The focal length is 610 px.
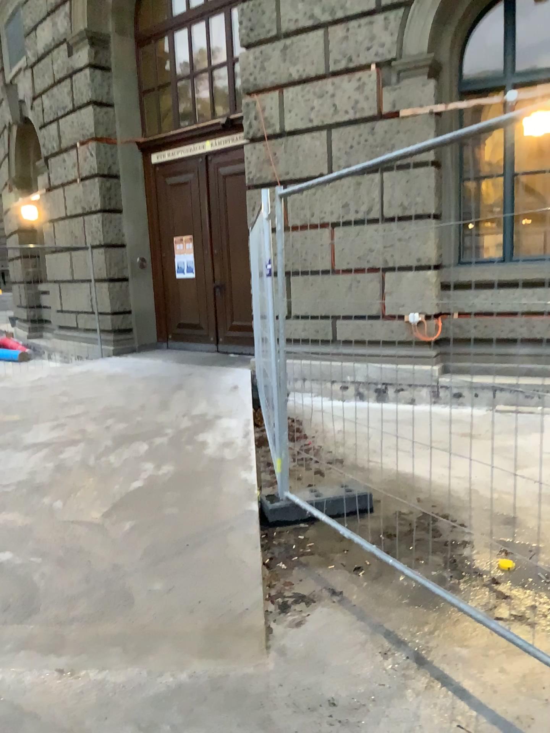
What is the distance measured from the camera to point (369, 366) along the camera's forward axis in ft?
9.38

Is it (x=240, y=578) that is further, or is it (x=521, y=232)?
(x=240, y=578)

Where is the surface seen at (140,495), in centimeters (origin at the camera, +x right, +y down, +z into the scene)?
(-85, 87, 387)

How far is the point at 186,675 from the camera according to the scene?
7.32ft

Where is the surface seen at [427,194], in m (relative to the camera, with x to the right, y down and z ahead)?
(0.60, -0.64, 2.38)

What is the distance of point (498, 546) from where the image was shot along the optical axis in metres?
3.19

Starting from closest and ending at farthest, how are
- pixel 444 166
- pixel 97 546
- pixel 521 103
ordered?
1. pixel 521 103
2. pixel 444 166
3. pixel 97 546

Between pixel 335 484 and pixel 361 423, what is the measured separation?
84 cm

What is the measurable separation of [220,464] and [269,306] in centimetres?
137

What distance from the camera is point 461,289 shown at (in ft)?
7.48

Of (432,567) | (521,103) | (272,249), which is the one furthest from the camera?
(272,249)

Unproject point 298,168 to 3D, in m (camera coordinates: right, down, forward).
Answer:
(0.13, -1.02, 3.27)

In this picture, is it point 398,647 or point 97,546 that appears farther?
point 97,546

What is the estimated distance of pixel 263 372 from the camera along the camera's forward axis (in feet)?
12.3

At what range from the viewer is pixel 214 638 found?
245 cm

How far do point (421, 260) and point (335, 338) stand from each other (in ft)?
2.43

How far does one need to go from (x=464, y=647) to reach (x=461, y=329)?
1238mm

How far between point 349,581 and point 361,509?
1.34 feet

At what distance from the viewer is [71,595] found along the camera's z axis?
2.77 metres

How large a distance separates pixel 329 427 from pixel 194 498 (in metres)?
1.12

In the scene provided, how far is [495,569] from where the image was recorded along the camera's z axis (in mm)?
2965

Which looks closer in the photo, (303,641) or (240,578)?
(303,641)

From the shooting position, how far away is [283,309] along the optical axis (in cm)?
354
